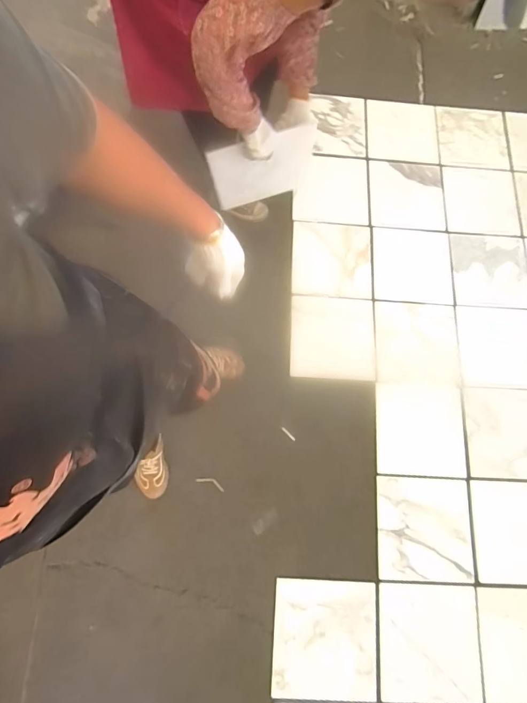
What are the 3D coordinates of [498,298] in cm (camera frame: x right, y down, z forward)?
(85.9, -19.2, 137.9)

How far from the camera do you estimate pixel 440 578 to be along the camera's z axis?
1137 millimetres

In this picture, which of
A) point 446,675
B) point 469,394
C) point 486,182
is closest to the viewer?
point 446,675

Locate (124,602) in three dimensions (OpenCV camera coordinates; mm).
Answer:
(-424, 768, 1156)

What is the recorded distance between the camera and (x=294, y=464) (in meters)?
1.25

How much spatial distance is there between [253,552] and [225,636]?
226 mm

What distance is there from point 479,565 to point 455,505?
18.2 centimetres

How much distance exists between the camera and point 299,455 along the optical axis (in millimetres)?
1257

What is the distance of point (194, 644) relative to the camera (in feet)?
3.53

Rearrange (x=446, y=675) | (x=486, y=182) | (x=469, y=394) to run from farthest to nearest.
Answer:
(x=486, y=182), (x=469, y=394), (x=446, y=675)

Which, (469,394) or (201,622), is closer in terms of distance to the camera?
(201,622)

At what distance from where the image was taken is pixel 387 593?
1.12m

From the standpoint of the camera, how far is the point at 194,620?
1.11 meters

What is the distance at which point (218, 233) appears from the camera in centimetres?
51.2

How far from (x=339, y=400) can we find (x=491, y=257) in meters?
0.80

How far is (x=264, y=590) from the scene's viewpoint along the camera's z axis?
115.4 cm

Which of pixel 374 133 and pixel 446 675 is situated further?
pixel 374 133

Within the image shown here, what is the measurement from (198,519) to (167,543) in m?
0.12

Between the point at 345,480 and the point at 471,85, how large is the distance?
5.405 feet

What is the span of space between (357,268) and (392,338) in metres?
0.29

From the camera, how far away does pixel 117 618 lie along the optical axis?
3.730ft

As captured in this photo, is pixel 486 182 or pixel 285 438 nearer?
pixel 285 438

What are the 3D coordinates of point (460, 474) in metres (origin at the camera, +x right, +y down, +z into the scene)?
(0.636, 0.396, 1.219)
